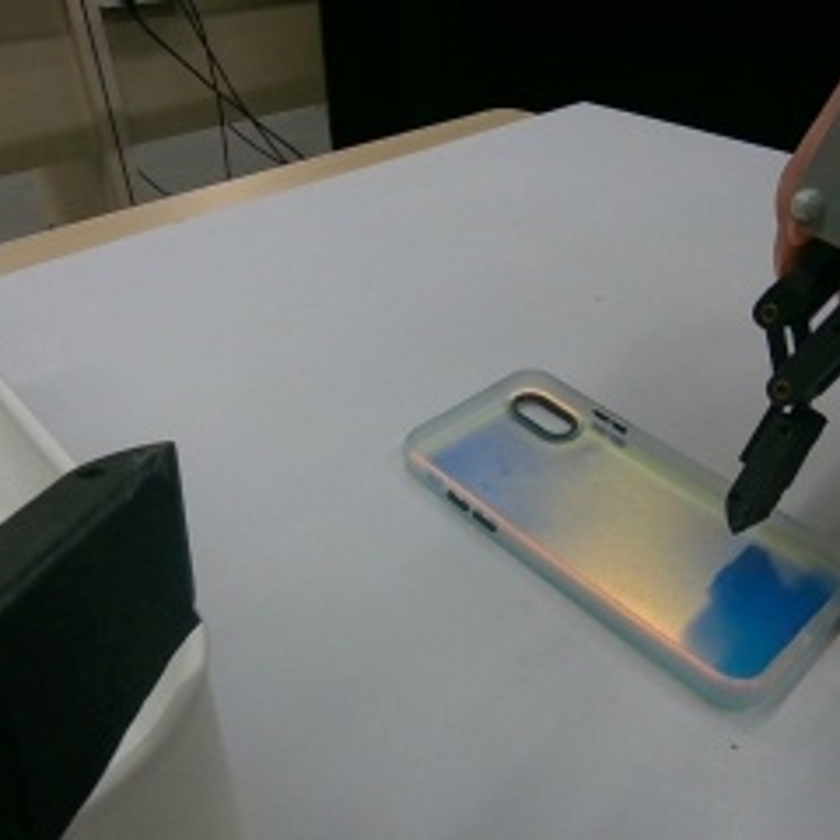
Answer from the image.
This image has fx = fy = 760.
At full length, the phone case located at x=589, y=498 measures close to 153 millimeters.
